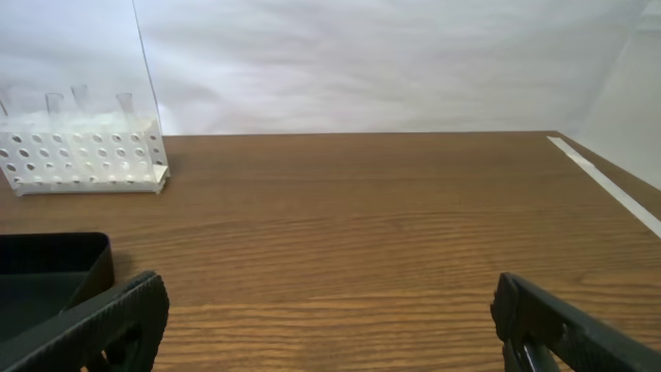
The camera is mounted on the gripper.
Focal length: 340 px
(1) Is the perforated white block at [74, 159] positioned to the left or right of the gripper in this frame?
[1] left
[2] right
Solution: 1
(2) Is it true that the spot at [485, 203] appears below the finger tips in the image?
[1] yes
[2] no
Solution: 2
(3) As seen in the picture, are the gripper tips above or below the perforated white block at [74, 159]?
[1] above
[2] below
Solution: 2
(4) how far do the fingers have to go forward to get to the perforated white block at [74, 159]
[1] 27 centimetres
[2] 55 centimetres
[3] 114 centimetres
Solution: 1
